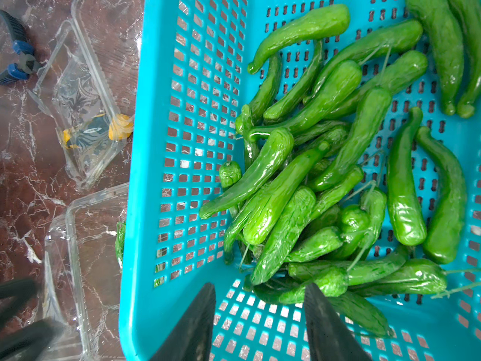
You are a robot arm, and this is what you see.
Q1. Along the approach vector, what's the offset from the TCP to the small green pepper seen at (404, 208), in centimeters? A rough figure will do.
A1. The small green pepper seen at (404, 208) is 8 centimeters ahead.

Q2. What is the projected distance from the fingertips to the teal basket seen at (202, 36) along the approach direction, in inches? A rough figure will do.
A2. The teal basket seen at (202, 36): 6 inches.

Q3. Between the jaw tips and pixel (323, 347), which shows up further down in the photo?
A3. Pixel (323, 347) is further down in the photo.

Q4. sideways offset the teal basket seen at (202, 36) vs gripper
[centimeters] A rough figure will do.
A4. Estimate: 5 centimeters to the left.

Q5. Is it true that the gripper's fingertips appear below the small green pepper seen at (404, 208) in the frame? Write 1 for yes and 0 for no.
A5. 1.

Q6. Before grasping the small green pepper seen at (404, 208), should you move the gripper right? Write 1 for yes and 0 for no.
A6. 1

